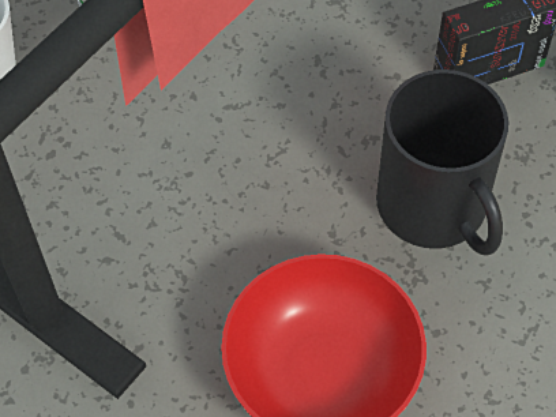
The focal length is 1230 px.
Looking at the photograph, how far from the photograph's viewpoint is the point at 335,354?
0.858 m

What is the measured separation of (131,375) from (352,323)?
0.157 metres

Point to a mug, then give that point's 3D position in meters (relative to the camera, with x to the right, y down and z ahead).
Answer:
(442,136), at (0.123, -0.053, 0.918)

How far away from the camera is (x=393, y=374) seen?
0.841 meters

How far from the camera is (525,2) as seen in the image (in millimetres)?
920

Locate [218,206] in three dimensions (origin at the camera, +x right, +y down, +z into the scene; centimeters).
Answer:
(-4.4, -0.2, 92.2)

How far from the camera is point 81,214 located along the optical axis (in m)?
0.920

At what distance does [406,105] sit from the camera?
869 mm

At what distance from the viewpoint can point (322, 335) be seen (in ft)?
2.838

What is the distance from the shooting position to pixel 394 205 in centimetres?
87.7

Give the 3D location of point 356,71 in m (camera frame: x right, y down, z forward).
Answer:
(0.063, -0.109, 0.982)

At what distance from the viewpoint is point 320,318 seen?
871 millimetres
